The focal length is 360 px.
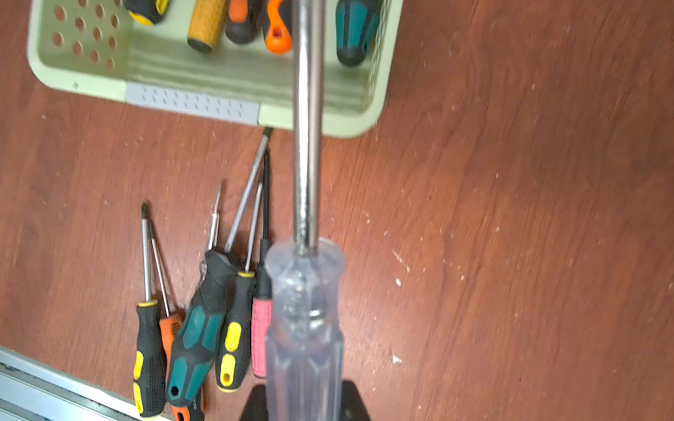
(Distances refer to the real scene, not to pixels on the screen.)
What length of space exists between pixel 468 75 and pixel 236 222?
20.1 centimetres

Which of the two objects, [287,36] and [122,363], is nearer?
[287,36]

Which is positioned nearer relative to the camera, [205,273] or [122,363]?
[205,273]

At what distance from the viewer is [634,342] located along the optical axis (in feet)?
0.923

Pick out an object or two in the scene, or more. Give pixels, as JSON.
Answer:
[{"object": "clear-handled screwdriver", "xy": [303, 329]}]

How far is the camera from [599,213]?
0.277 meters

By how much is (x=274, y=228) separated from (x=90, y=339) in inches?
7.34

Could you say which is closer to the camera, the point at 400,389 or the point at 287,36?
the point at 287,36

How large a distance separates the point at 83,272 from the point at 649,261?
0.438 meters

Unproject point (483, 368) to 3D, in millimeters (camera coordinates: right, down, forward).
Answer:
(108, 111, 286)

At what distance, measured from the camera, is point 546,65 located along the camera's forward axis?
0.270 m

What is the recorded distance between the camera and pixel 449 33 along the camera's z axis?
0.270 m

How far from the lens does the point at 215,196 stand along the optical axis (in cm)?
28.4

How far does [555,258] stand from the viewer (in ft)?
0.917

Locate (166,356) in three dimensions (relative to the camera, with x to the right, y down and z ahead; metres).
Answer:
(-0.136, 0.109, 0.277)

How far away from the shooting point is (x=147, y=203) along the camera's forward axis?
0.937 feet

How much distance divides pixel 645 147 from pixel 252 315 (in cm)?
30.5

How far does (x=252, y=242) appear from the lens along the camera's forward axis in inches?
10.96
